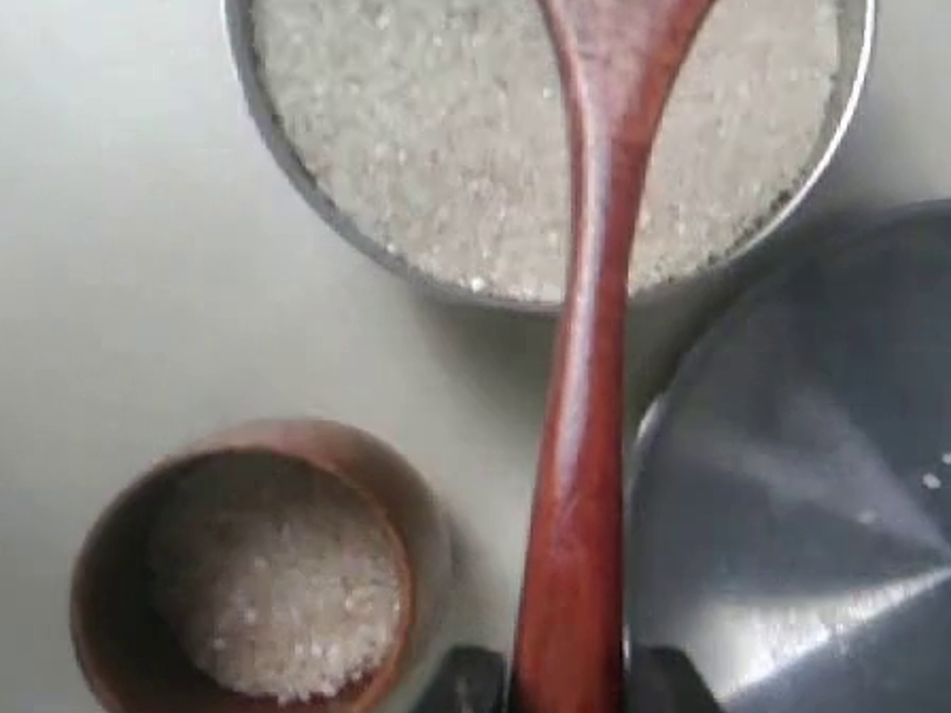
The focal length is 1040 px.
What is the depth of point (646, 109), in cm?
12.8
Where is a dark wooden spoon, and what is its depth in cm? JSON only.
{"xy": [623, 32], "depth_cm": 12.8}
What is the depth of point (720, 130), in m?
0.232
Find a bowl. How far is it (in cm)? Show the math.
Position in the image: (141, 673)
Endpoints: (100, 699), (423, 484)
Size in the image = √((423 − 100)² + (699 − 484)²) = 388 px
True size ≈ 7.9 cm
Distance from the camera = focal length × true size ÷ size in the image = 1040 × 7.9 ÷ 388 = 21.2 cm
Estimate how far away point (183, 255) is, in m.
0.279
